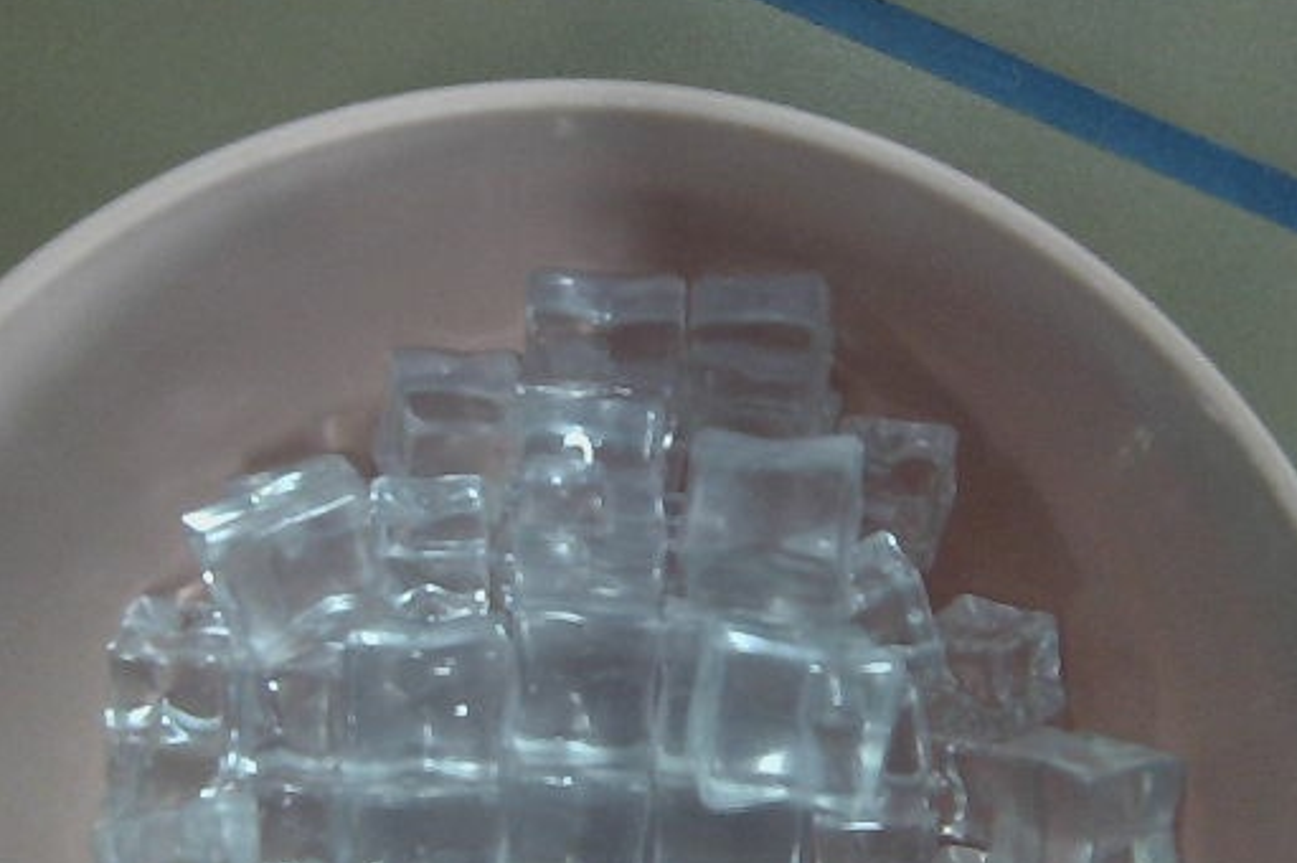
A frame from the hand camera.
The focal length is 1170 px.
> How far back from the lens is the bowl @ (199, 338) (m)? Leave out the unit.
0.161
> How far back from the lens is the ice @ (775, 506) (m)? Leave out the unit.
0.171
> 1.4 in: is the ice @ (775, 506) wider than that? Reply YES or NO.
NO
